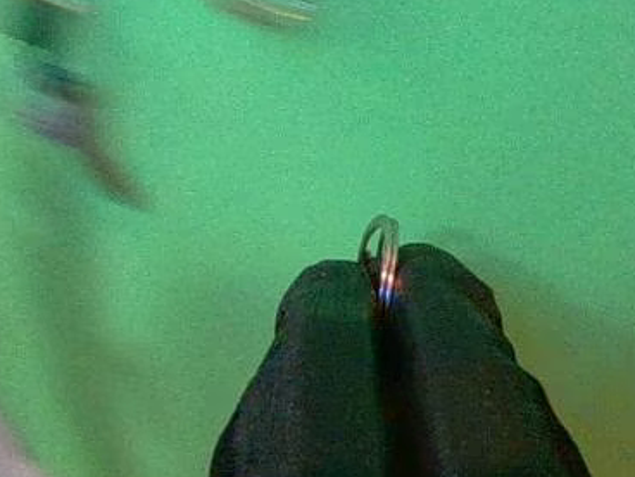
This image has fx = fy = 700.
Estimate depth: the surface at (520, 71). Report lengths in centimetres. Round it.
9
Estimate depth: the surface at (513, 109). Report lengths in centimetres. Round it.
9
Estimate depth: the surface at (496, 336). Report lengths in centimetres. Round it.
8
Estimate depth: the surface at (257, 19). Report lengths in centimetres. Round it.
13
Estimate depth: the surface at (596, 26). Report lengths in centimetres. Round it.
8
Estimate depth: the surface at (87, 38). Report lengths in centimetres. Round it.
18
